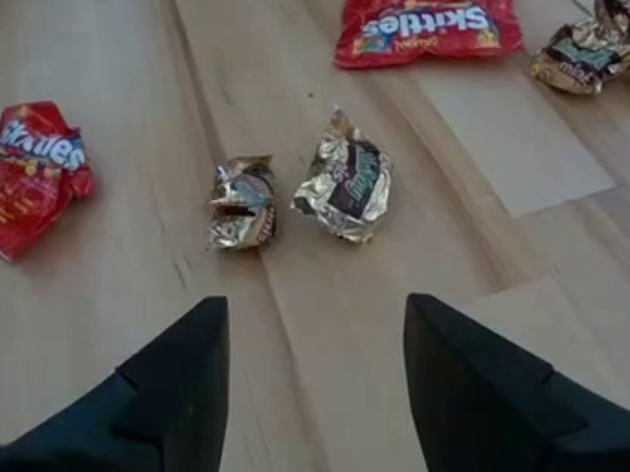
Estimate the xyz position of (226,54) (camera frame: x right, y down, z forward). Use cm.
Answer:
(-4.5, -9.3, 29.8)

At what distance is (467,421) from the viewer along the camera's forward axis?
0.263 feet

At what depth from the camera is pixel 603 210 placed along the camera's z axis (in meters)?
0.228

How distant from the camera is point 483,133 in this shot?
0.255 m

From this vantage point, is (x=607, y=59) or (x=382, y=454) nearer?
(x=382, y=454)

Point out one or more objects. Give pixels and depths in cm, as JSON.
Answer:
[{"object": "red packet", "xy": [11, 175], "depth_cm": 23.9}]

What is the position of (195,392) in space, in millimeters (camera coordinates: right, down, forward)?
(-15, 19, 73)

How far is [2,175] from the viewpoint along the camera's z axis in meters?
0.241

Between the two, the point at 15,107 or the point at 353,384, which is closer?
the point at 353,384

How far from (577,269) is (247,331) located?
11.5cm

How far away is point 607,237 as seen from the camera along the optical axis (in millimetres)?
222

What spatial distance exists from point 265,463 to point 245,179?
0.325 feet

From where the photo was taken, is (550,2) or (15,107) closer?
(15,107)

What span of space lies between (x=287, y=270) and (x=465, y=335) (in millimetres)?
136

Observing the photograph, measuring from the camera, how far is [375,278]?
0.713ft

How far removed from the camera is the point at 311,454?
0.602 feet

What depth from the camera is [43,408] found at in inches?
7.67

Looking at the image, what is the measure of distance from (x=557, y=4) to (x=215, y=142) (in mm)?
180
